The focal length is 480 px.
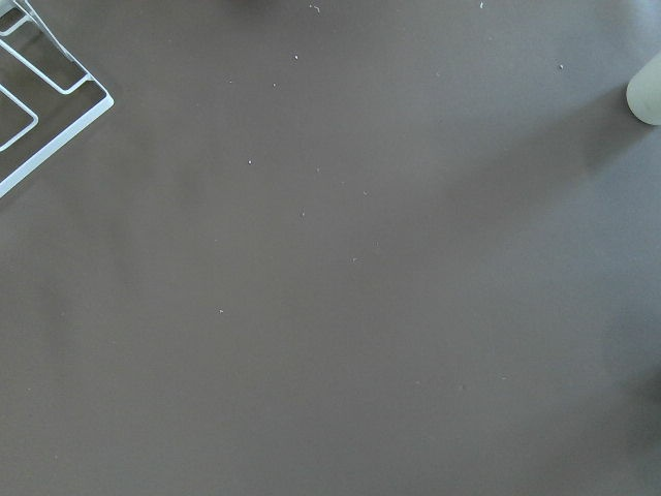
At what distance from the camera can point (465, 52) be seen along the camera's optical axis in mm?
466

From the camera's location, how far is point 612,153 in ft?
1.531

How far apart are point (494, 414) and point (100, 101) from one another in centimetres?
43.4

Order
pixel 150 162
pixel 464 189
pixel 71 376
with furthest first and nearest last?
pixel 464 189, pixel 150 162, pixel 71 376

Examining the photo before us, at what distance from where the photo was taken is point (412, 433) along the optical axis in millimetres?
402

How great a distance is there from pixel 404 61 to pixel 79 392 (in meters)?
0.404

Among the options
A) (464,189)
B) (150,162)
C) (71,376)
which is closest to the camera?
(71,376)

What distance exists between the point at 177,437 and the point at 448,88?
39.1 centimetres

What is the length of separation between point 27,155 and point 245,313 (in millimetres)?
227

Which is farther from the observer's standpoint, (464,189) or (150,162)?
(464,189)

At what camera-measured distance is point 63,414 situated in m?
0.375

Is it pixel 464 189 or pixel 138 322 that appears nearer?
pixel 138 322

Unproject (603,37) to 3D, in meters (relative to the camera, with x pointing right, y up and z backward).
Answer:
(0.278, 0.217, -0.487)

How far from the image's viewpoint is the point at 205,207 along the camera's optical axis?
1.356ft

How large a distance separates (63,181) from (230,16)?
0.211 metres

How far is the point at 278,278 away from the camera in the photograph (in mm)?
411

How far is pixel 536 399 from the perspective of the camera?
0.419m

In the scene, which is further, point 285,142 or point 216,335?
point 285,142

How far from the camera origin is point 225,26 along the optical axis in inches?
17.41

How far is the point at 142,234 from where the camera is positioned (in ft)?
1.325

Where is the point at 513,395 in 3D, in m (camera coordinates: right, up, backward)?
(0.159, -0.125, -0.417)

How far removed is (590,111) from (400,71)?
0.633 feet

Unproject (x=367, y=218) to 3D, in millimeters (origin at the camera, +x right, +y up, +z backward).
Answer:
(32, 29, -428)
